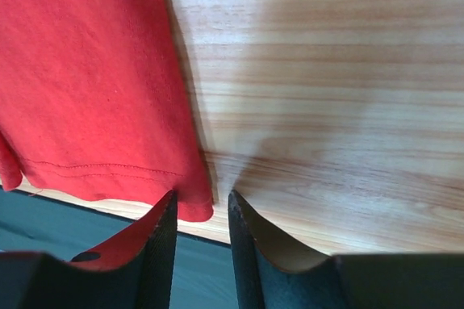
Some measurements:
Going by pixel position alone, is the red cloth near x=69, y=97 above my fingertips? Yes.
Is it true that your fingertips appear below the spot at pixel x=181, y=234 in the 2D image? No.
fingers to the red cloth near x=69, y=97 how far That's about 7.6 centimetres.
